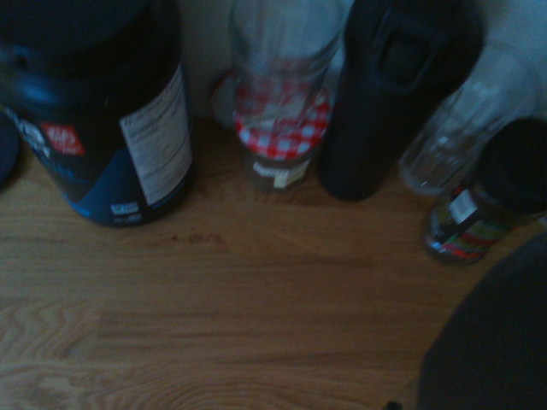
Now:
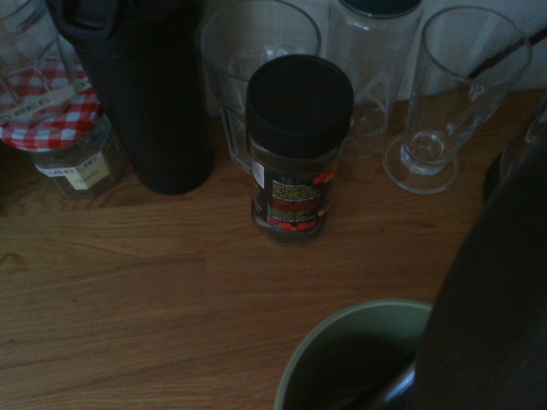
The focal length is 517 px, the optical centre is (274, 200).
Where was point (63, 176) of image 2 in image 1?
[274, 177]
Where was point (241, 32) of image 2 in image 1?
hidden
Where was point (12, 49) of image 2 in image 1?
[298, 84]
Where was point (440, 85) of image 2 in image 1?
out of view
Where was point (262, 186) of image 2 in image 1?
[461, 220]
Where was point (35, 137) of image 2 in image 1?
[277, 147]
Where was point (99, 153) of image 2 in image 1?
[308, 160]
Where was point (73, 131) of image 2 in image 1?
[308, 146]
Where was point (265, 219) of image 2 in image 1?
[441, 243]
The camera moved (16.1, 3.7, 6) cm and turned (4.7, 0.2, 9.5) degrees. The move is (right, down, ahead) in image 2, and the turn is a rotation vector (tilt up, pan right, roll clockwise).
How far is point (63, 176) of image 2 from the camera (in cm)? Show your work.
In image 1: (274, 177)
Lens distortion: small
With the camera's turn undone = (274, 177) rotated by (-4.7, -0.2, -9.5) degrees = (272, 220)
Parallax in x = 272 − 63 = 209 px
Pixels from centre = 272 − 274 = -2 px
Depth = (focal length × move right − pixels from centre × move ahead) / parallax = (517 × 16.1 − (-2) × 6) / 209 = (8323.7 − (-12)) / 209 = 8335.7 / 209 = 39.9 cm
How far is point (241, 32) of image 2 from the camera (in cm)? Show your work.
In image 1: hidden, so can't triangulate
Depth ≈ 39.4 cm
